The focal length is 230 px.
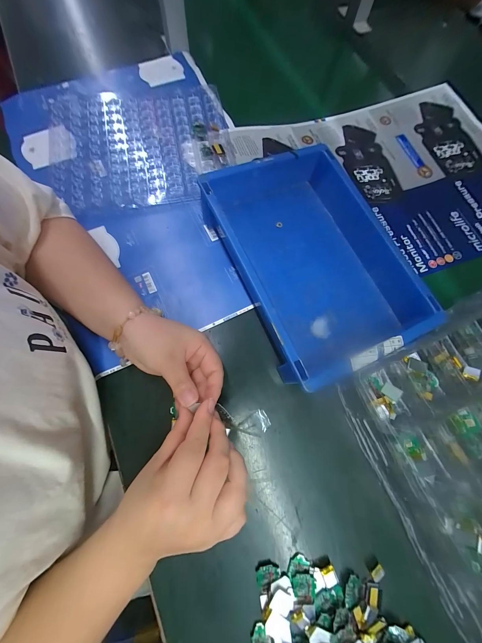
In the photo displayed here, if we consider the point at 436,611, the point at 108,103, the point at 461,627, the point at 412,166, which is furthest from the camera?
the point at 412,166

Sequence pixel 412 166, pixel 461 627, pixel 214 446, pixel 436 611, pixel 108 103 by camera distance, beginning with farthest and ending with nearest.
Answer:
pixel 412 166 > pixel 108 103 > pixel 436 611 > pixel 461 627 > pixel 214 446

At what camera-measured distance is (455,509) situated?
9.39 inches

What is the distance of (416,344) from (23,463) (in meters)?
0.382

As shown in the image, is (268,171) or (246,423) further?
(268,171)

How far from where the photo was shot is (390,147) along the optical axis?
47.5cm

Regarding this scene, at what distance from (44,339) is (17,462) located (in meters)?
0.092

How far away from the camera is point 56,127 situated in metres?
0.396

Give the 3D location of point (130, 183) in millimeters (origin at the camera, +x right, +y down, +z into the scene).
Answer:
(-178, -223, 376)

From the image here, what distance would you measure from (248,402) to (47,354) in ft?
0.709

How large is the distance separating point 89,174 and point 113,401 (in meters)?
0.356

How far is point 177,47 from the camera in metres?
0.465

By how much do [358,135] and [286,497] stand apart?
25.64 inches

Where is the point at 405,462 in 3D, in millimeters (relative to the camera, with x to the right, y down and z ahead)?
(173, 148, 246)

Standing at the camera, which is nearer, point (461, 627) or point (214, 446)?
point (214, 446)

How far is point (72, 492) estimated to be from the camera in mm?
198

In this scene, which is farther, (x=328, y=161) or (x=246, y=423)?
(x=328, y=161)

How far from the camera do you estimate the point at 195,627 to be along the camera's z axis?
0.790 ft

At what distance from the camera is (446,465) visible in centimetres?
25.4

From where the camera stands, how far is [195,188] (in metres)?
0.372

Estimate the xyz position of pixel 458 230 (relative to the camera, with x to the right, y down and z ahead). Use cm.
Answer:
(38.7, -16.3, 41.7)

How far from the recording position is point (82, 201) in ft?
1.187

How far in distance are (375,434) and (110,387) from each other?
31.8cm
